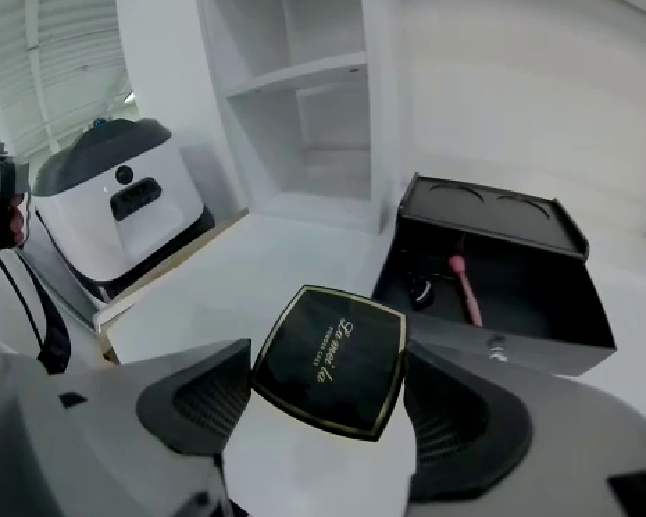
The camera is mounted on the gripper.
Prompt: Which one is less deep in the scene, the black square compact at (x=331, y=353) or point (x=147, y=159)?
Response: The black square compact at (x=331, y=353).

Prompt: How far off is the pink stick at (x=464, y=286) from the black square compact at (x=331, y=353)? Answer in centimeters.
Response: About 19.7 cm.

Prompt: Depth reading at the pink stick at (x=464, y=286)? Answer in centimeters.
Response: About 21.6 cm.

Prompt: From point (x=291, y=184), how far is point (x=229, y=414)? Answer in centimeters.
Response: About 51.4 cm.

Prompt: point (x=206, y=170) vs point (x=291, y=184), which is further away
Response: Point (x=206, y=170).

